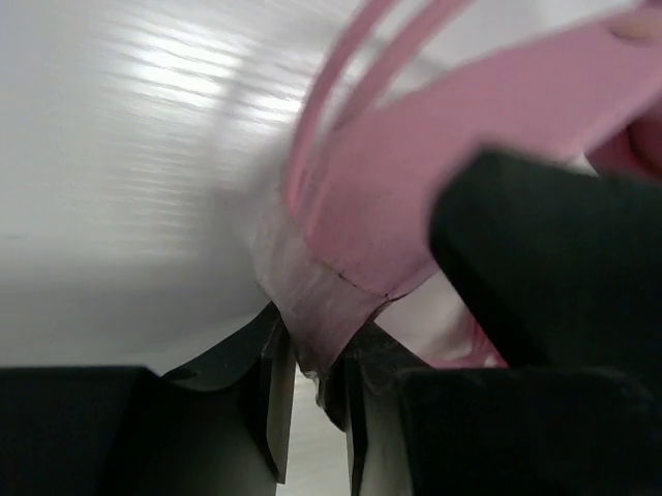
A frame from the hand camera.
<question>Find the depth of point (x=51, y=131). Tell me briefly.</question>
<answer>About 10.6 cm from the camera.</answer>
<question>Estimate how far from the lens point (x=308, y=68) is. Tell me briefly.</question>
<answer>It's about 14.2 cm away.</answer>
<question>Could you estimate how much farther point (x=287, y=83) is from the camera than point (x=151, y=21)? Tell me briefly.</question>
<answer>Point (x=287, y=83) is 2.4 cm farther back.</answer>
